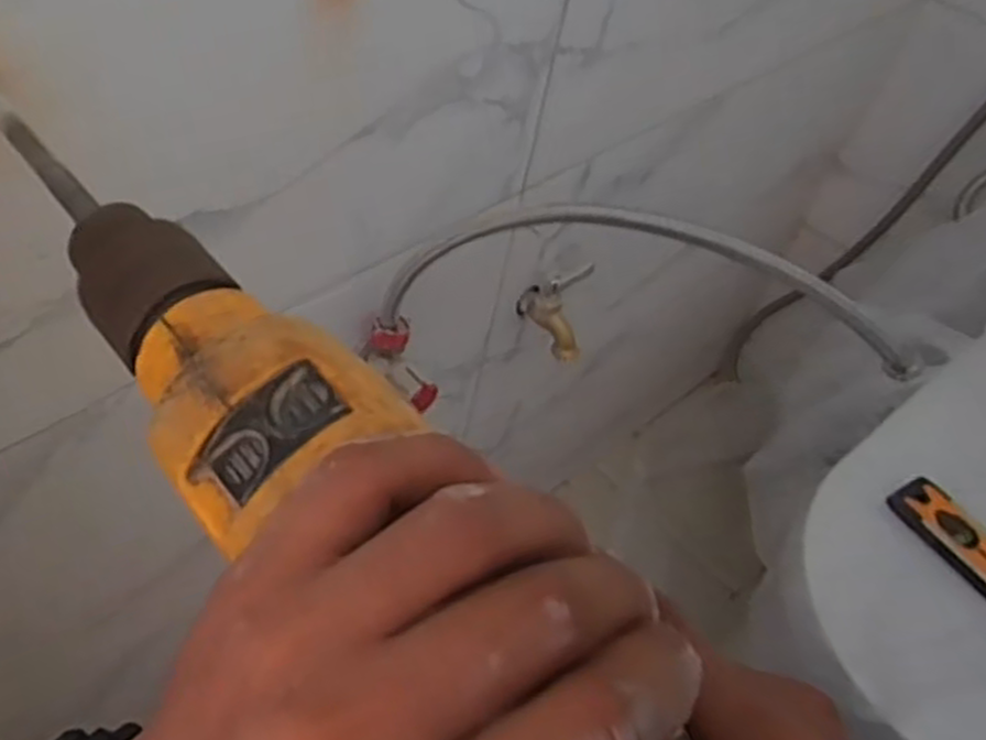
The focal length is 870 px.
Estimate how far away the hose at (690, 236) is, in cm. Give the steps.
Edges: (378, 311), (923, 366)
Physical size ≈ 35.4 cm
Size in pixels = √((923 − 378)² + (366 − 311)²) = 548 px
Depth = focal length × physical size ÷ size in pixels = 870 × 35.4 ÷ 548 = 56.2 cm
